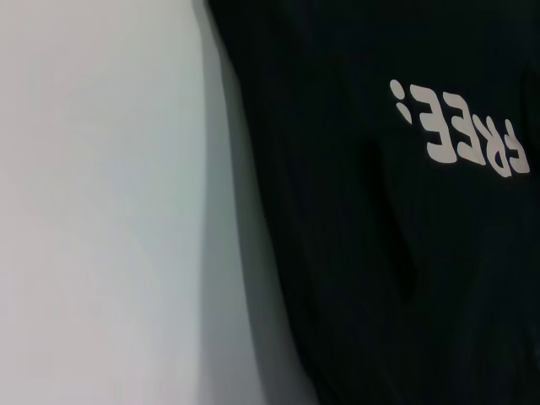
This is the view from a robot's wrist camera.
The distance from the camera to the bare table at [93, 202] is 17 centimetres.
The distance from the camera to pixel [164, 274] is 18 centimetres.
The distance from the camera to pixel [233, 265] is 20 centimetres.
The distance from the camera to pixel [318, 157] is 24 centimetres.
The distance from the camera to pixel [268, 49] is 25 centimetres.
